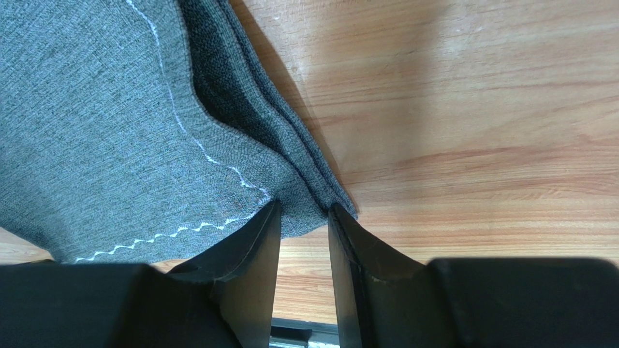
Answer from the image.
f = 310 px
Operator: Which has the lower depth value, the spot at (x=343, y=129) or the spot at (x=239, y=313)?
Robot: The spot at (x=239, y=313).
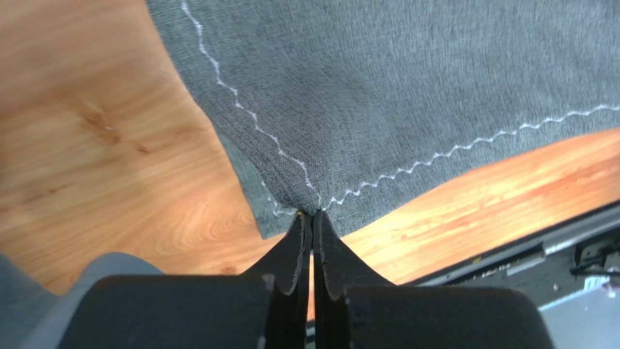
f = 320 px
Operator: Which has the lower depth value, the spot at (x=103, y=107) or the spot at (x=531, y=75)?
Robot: The spot at (x=103, y=107).
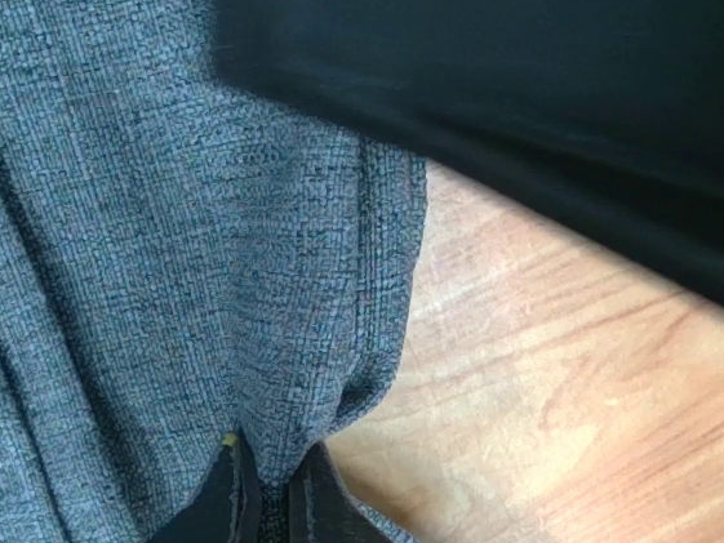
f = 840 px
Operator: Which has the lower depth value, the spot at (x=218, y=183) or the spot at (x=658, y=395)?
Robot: The spot at (x=218, y=183).
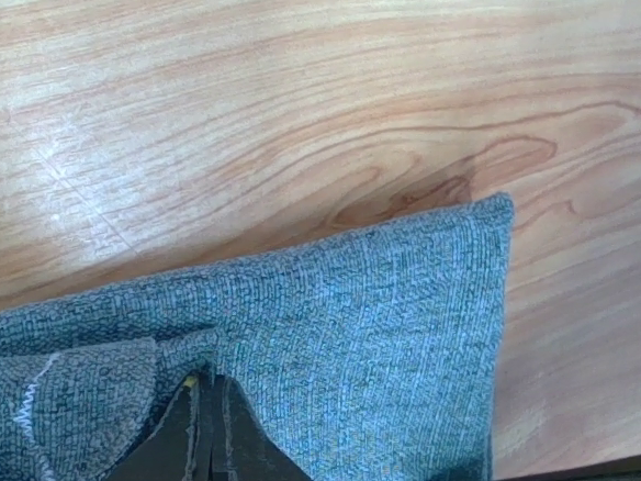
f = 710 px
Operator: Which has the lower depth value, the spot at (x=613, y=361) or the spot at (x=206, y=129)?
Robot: The spot at (x=206, y=129).
